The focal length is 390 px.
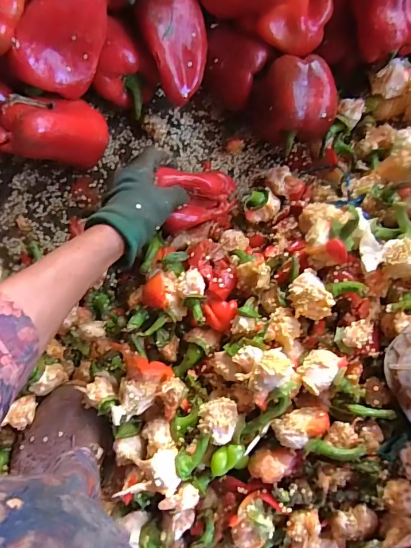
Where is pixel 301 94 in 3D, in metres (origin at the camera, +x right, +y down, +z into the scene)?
(0.101, -0.189, 0.409)

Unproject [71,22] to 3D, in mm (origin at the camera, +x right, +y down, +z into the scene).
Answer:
(-120, -226, 354)

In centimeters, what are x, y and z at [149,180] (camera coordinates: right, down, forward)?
(-5.7, -9.6, 40.0)

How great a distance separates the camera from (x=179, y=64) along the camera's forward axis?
40.0cm

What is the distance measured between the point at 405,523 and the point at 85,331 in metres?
0.365

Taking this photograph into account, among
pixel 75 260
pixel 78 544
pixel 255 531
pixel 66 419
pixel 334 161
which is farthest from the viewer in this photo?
pixel 334 161

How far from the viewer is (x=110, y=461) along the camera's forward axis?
1.419 ft

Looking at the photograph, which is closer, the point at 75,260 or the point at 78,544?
the point at 78,544

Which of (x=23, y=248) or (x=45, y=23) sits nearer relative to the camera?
(x=45, y=23)

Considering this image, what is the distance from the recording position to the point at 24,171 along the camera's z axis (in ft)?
1.563

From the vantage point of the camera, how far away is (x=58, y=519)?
0.137m

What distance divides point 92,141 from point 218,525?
1.378 ft

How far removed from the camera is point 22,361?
0.281 meters

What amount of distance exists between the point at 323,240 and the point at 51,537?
0.330 meters

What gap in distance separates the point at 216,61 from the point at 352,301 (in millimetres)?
299

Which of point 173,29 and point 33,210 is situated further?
point 33,210

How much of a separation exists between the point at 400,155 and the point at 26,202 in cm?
43.3

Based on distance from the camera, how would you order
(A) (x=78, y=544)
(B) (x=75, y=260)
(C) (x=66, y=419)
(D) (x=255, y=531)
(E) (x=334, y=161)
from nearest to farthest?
(A) (x=78, y=544), (B) (x=75, y=260), (D) (x=255, y=531), (C) (x=66, y=419), (E) (x=334, y=161)

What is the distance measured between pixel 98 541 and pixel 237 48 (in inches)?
17.43

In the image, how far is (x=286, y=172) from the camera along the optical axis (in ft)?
1.523

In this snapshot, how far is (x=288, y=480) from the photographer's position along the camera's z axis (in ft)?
1.252

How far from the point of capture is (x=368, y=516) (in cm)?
36.2

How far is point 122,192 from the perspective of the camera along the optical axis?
38.9 cm
